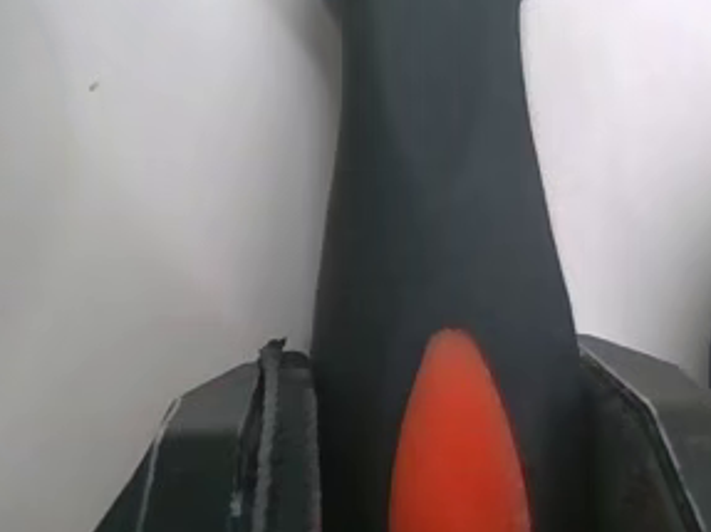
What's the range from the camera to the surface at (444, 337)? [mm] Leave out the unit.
80

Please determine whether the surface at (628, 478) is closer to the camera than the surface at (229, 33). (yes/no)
yes

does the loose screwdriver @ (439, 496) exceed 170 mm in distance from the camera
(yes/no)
no

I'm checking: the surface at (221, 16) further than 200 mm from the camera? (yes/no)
no

